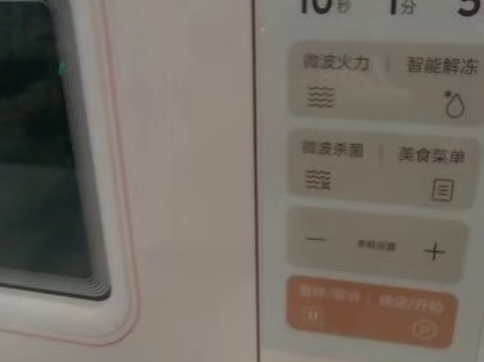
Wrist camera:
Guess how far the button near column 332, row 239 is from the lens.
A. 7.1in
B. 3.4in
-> A
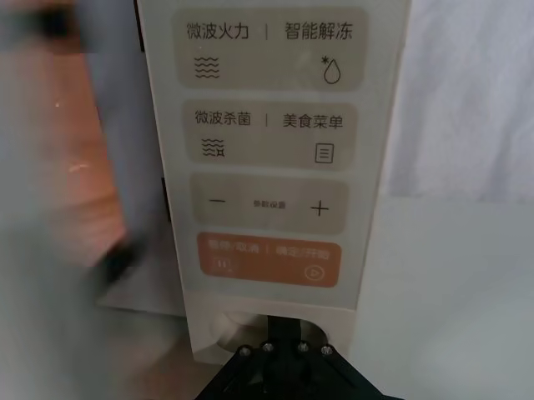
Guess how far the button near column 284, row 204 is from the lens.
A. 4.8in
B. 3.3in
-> A
